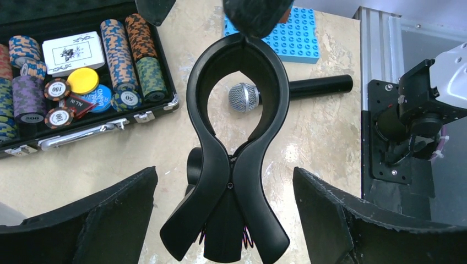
Approaching the black forked clip to sweep it apart from the microphone: come at it from the left or right, in camera terms?
Answer: right
Sweeping the microphone farther from the black forked clip: fingers go on which side of the microphone, right or left, in the camera view?
Answer: left
Suppose the image is mirrored top-to-bottom; is the microphone then positioned lower in it than the blue studded baseplate?
Answer: no
Consider two claims. First: the black forked clip is farther from the lens than the microphone. Second: the microphone is farther from the lens than the black forked clip. Which one is correct, the second claim or the first claim?
Answer: the second claim
Taking the top-left corner as the origin, which would have the minimum y pixel coordinate, the microphone or the blue studded baseplate?
Answer: the blue studded baseplate
